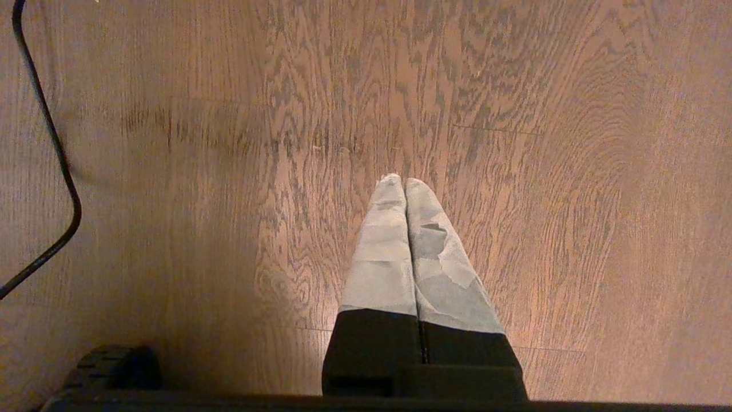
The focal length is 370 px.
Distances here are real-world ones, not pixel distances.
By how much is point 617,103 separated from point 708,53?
13.4 cm

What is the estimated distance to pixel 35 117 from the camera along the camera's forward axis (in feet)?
1.591

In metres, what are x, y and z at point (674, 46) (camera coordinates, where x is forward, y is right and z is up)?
(0.482, 0.409, 0.214)

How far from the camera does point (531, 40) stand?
18.74 inches

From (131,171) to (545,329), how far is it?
640 mm

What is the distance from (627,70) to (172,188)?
0.636 metres

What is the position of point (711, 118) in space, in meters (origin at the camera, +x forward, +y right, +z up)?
(0.502, 0.478, 0.122)

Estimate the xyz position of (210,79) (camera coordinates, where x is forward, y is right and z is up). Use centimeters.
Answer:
(48.0, -20.5, 16.7)

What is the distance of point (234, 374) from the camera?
55.3 centimetres

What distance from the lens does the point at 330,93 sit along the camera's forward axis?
19.14 inches

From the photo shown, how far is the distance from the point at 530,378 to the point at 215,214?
0.534 meters

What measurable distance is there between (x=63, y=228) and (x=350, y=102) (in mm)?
438

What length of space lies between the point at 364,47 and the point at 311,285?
333mm

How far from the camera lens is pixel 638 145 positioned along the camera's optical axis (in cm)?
50.6

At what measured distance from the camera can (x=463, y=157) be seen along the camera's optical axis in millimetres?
503

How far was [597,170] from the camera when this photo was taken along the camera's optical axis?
51.1 centimetres

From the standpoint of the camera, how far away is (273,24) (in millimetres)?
470

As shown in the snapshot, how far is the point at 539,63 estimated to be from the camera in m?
0.482
